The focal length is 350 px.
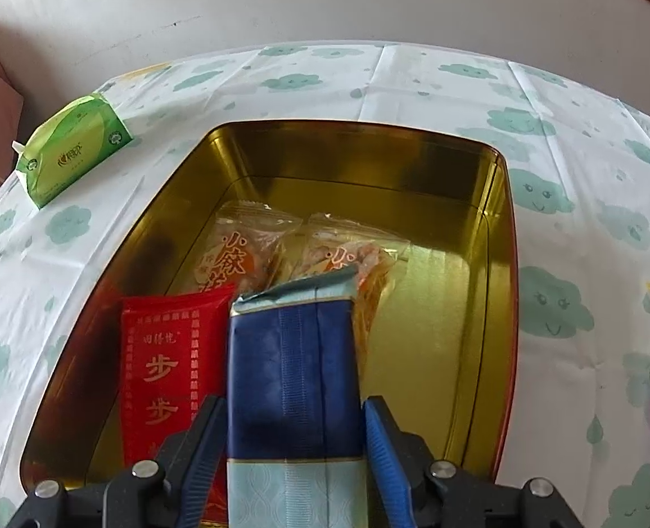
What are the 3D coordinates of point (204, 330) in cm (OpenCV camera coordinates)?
(-5.0, 2.7, 13.7)

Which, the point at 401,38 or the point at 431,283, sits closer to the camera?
the point at 431,283

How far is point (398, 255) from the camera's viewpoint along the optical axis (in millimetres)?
174

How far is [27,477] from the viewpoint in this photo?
84mm

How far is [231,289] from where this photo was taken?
0.494 feet

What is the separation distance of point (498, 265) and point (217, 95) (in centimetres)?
34.1

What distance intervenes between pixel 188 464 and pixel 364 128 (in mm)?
177

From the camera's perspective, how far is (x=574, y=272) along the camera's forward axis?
0.553ft

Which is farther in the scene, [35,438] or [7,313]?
[7,313]

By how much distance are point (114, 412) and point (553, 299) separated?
24.5cm

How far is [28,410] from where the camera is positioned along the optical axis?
15.1 centimetres

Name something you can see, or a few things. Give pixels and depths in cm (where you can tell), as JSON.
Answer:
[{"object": "red packet", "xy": [164, 367], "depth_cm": 13.2}, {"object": "blue packet", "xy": [293, 373], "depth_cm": 12.0}, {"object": "red tin", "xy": [496, 283]}]

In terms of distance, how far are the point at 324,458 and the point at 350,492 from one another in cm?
1.5

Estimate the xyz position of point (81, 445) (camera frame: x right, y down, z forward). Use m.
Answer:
(-0.120, 0.086, 0.121)

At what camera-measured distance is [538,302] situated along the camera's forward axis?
0.528ft

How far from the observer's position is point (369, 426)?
10.5 centimetres

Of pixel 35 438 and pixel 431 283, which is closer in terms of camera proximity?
pixel 35 438

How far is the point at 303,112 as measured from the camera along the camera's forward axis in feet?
0.96
